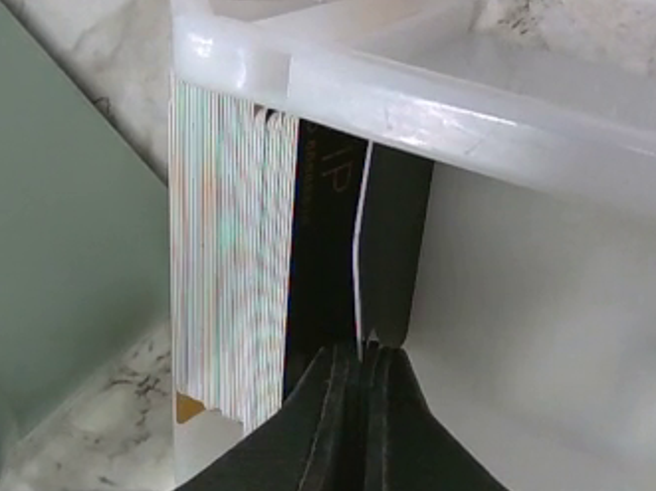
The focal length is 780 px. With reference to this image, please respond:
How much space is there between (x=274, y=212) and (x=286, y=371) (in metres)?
0.037

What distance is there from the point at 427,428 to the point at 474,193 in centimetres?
10.1

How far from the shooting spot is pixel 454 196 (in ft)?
0.638

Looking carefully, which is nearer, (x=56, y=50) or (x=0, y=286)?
(x=0, y=286)

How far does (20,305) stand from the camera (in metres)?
0.172

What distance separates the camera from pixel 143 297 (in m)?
0.203

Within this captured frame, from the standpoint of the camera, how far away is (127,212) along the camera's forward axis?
21.3 cm

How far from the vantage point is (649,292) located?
18.0 centimetres

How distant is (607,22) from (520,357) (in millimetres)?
89

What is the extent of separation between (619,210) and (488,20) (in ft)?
0.297

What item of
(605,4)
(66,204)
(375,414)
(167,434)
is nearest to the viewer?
(375,414)

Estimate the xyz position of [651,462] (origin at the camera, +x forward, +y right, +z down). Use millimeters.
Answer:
(196, 85, 57)

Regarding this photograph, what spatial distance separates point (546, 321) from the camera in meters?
0.196

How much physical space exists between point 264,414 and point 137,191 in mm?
79

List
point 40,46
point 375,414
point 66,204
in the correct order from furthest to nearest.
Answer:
point 40,46, point 66,204, point 375,414

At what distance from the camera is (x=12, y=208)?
7.38 inches

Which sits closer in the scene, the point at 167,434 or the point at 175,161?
the point at 175,161

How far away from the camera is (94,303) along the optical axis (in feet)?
0.616

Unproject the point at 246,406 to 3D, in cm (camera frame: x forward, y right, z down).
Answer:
(17.9, -1.8, 3.7)

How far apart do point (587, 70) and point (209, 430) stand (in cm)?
12.1

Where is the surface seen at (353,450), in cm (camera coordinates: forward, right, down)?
(11.2, 0.4, 3.0)

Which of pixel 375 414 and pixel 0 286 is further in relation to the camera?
pixel 0 286

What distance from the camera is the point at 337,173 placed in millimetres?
156
